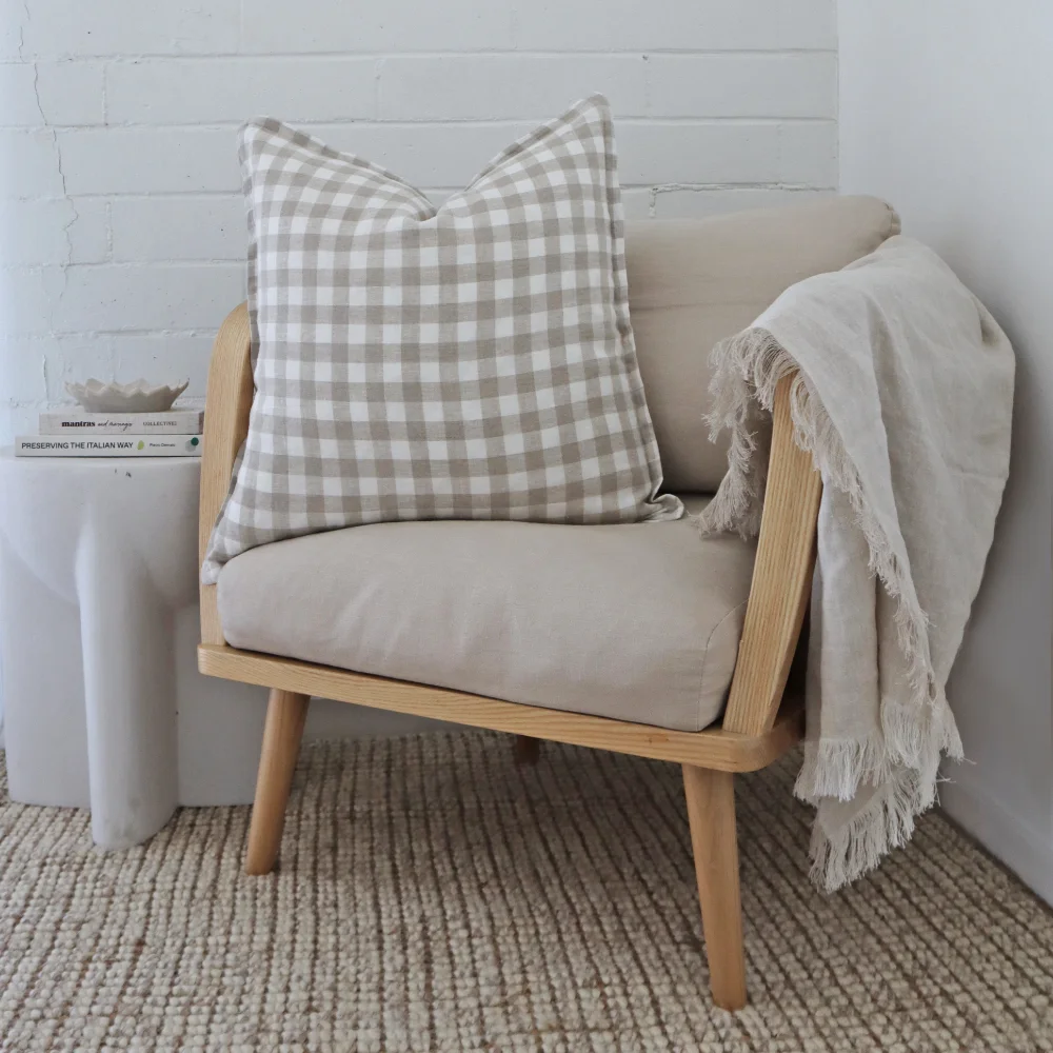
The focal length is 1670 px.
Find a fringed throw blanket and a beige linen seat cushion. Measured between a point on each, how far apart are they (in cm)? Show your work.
Fringed throw blanket: at (875, 521), depth ≈ 164.8 cm
Beige linen seat cushion: at (510, 612), depth ≈ 175.3 cm
Offset across the image ≈ 37.4 cm
Depth offset = 175.3 - 164.8 = 10.5 cm
Total distance = √(offset across the image² + depth offset²) = √(37.4² + 10.5²) = 38.8 cm
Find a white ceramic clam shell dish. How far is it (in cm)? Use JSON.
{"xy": [126, 396], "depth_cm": 221.2}
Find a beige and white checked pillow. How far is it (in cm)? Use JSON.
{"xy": [438, 344], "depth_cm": 193.1}
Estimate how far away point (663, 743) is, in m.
1.699
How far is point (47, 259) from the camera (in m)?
2.503
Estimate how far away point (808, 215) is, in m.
2.145
